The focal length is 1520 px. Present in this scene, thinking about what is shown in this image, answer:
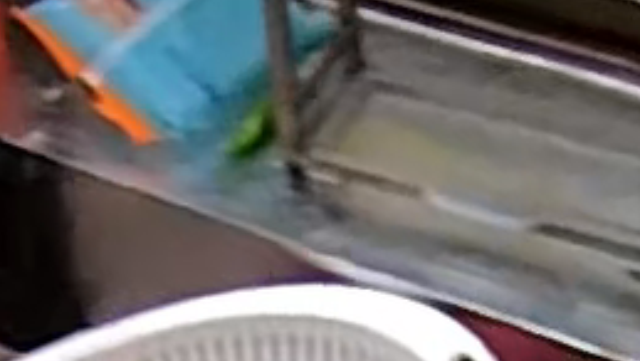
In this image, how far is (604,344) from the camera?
69.4cm

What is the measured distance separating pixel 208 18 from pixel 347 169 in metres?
0.127

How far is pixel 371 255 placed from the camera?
757 mm

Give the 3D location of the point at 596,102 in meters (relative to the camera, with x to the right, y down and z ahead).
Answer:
(0.145, -0.041, 0.799)

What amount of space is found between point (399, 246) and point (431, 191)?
3.4 centimetres

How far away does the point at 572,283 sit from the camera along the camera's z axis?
0.729 meters

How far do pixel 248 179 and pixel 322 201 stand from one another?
4.2 centimetres

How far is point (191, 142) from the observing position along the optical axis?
80.0 cm

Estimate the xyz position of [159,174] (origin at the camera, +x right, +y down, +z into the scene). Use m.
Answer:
(-0.084, -0.003, 0.799)

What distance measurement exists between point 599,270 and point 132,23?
10.96 inches

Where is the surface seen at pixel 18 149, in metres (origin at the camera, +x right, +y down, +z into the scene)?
(-0.163, -0.017, 0.825)

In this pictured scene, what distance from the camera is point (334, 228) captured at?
775 mm

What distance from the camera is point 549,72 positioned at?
2.725ft

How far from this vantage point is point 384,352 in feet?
2.482

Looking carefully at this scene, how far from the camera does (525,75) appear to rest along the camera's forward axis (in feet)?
2.726

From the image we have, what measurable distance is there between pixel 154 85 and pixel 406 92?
133mm

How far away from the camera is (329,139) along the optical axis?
77.4 centimetres

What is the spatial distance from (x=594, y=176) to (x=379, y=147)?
0.353 ft
